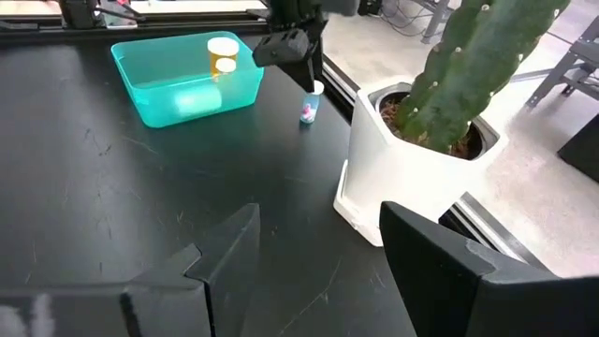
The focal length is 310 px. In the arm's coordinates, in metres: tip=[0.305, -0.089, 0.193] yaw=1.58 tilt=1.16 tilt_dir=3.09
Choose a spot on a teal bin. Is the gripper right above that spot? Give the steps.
Teal bin: at (178, 94)
Going straight down, the gripper lands: below the picture
Error right in the picture ≈ -0.145 m
Error up in the picture ≈ 0.277 m
Picture right, in the arm's axes = (cos(yaw), sin(yaw)) = (cos(1.58), sin(1.58)) = (-0.009, 1.000)
Picture up, in the arm's axes = (-sin(yaw), cos(yaw)) = (-1.000, -0.009)
Move = error right * picture right + error up * picture up = -0.145 * (-0.009, 1.000) + 0.277 * (-1.000, -0.009) = (-0.276, -0.147) m
Target = tip + move = (0.305, -0.089) + (-0.276, -0.147) = (0.029, -0.236) m
Length of the move = sqrt((-0.276)^2 + (-0.147)^2) = 0.313 m
Lined up (within 0.02 m)? 0.313 >= 0.02, so no
